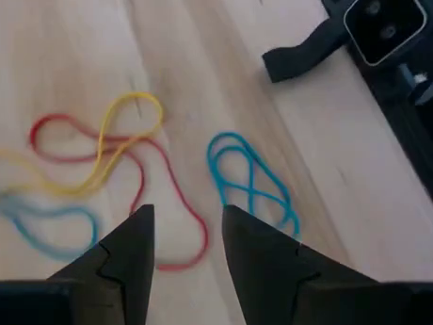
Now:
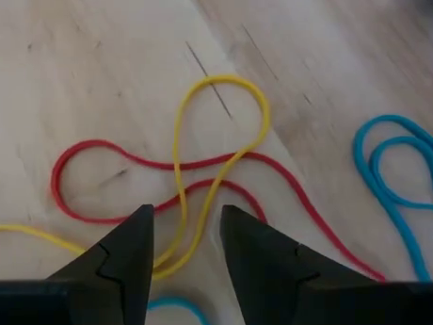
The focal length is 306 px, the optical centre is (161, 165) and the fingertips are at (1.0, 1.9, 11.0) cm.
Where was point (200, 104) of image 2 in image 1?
[125, 106]
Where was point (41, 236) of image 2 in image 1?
[19, 161]
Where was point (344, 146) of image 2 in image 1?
[203, 146]
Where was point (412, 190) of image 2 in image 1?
[236, 178]
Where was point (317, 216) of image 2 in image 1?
[175, 181]
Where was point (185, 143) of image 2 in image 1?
[110, 125]
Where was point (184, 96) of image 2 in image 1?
[116, 99]
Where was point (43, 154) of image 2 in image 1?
[31, 117]
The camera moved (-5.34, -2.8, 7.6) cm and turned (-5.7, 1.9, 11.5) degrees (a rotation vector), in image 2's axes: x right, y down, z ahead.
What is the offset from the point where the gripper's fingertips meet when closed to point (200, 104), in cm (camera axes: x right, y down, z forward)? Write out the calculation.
In image 1: (125, 106)
Lens distortion: small
Corrected for the turn = (125, 106) rotated by (5.7, -1.9, -11.5) degrees = (99, 83)
Disparity in x = 99 - 200 = -101 px
Pixels from centre = 99 - 161 = -62 px
Depth = (focal length · move right - pixels from centre · move ahead) / disparity = (306 · (-5.34) - (-62) · 7.6) / (-101) = (-1634.04 - (-471.2)) / (-101) = -1162.84 / (-101) = 11.5 cm
Right of the camera = (x - centre x) · depth / focal length = (200 - 161) · 11.5 / 306 = 1.5 cm
Down from the camera = (y - centre y) · depth / focal length = (104 - 165) · 11.5 / 306 = -2.3 cm
Offset = (right, down, depth) - fingertips = (1.5, -2.3, 11.5) - (1.0, 1.9, 11.0) = (0.5, -4.2, 0.5) cm
Between the fingers? no
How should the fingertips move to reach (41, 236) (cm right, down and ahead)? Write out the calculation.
In image 1: (19, 161)
Lens distortion: small
Corrected for the turn = (19, 161) rotated by (5.7, -1.9, -11.5) degrees = (5, 160)
Disparity in y = 160 - 236 = -76 px
Pixels from centre = 160 - 165 = -5 px
Depth = (focal length · move down - pixels from centre · move ahead) / disparity = (306 · (-2.8) - (-5) · 7.6) / (-76) = (-856.8 - (-38)) / (-76) = -818.8 / (-76) = 10.8 cm
Right of the camera = (x - centre x) · depth / focal length = (41 - 161) · 10.8 / 306 = -4.2 cm
Down from the camera = (y - centre y) · depth / focal length = (236 - 165) · 10.8 / 306 = 2.5 cm
Offset = (right, down, depth) - fingertips = (-4.2, 2.5, 10.8) - (1.0, 1.9, 11.0) = (-5.2, 0.6, -0.2) cm
Between the fingers? no
